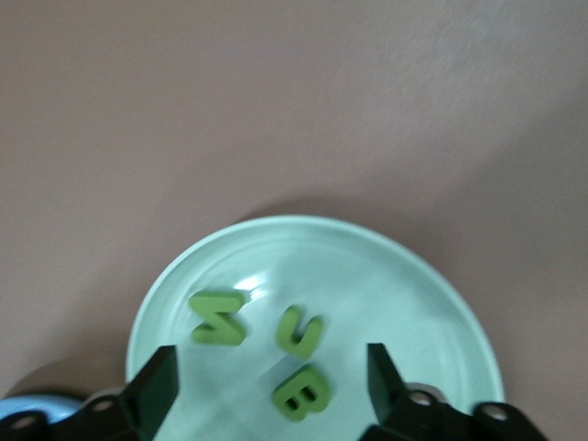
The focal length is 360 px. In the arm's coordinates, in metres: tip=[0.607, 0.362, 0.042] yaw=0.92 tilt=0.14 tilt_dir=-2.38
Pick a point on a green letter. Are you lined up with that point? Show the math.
Green letter: pixel (219, 330)
Where the gripper would land: (286, 318)
Gap right in the image ≈ -0.040 m
Gap up in the image ≈ -0.008 m
Image right, in the arm's axes = (cos(yaw), sin(yaw)) = (cos(0.92), sin(0.92)) = (0.606, 0.796)
Image up, in the arm's axes = (-sin(yaw), cos(yaw)) = (-0.796, 0.606)
Move = gap right · image right + gap up · image up = -0.040 · (0.606, 0.796) + (-0.008) · (-0.796, 0.606) = (-0.018, -0.037) m
Target = tip + move = (0.607, 0.362) + (-0.018, -0.037) = (0.589, 0.325) m
Distance to move = √((-0.018)² + (-0.037)²) = 0.041 m
Lined up (within 0.02 m)? 0.041 ≥ 0.02, so no
